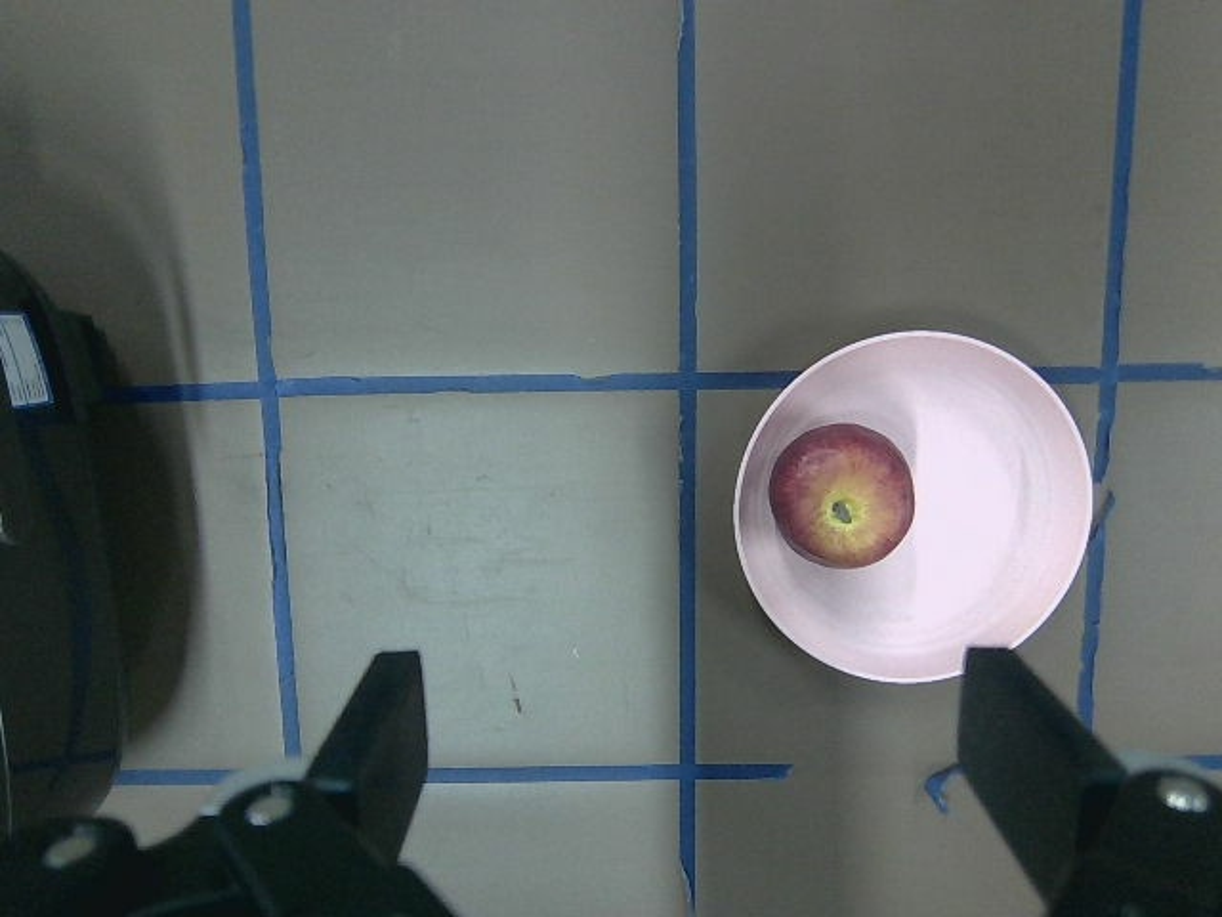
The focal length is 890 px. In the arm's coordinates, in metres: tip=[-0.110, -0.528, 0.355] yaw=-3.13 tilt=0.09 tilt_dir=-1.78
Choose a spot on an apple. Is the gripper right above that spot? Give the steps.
Apple: at (842, 501)
Spot straight below the gripper: (649, 448)
Error right in the picture ~ 0.094 m
Error up in the picture ~ -0.019 m
Picture right, in the arm's axes = (cos(yaw), sin(yaw)) = (cos(-3.13), sin(-3.13)) = (-1.000, -0.012)
Picture up, in the arm's axes = (-sin(yaw), cos(yaw)) = (0.012, -1.000)
Move = error right * picture right + error up * picture up = 0.094 * (-1.000, -0.012) + (-0.019) * (0.012, -1.000) = (-0.094, 0.018) m
Goal = tip + move = (-0.110, -0.528) + (-0.094, 0.018) = (-0.204, -0.510) m
Distance to move = sqrt((-0.094)**2 + 0.018**2) = 0.096 m
Lined up (within 0.02 m)? 0.096 >= 0.02, so no
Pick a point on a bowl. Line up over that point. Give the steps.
Bowl: at (986, 562)
Spot straight below the gripper: (649, 448)
Error right in the picture ~ 0.193 m
Error up in the picture ~ -0.068 m
Picture right, in the arm's axes = (cos(yaw), sin(yaw)) = (cos(-3.13), sin(-3.13)) = (-1.000, -0.012)
Picture up, in the arm's axes = (-sin(yaw), cos(yaw)) = (0.012, -1.000)
Move = error right * picture right + error up * picture up = 0.193 * (-1.000, -0.012) + (-0.068) * (0.012, -1.000) = (-0.194, 0.066) m
Goal = tip + move = (-0.110, -0.528) + (-0.194, 0.066) = (-0.304, -0.462) m
Distance to move = sqrt((-0.194)**2 + 0.066**2) = 0.205 m
Lined up before the move (within 0.02 m)? 0.205 >= 0.02, so no
